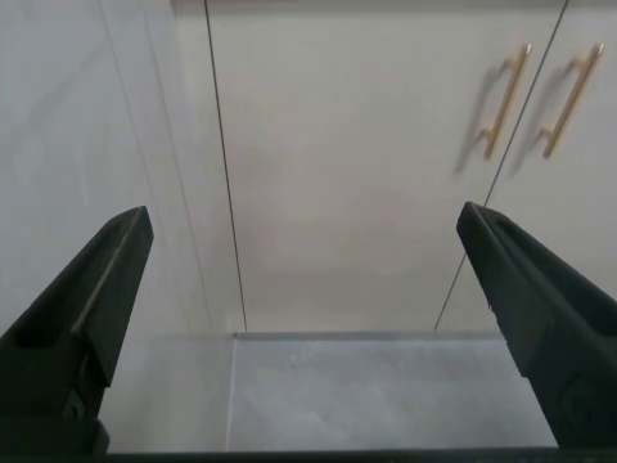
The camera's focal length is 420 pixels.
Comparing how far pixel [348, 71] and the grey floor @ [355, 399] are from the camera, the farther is the grey floor @ [355, 399].
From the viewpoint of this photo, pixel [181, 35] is 46 centimeters away.
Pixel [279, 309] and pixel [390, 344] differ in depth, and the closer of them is pixel [279, 309].
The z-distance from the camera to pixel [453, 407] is 90 centimeters.
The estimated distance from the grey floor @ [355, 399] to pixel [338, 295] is 26 centimeters.
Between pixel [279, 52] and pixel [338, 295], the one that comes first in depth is pixel [279, 52].
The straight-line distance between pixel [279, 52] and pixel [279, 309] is 50 centimeters.
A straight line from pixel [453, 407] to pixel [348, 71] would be 74 centimeters long.
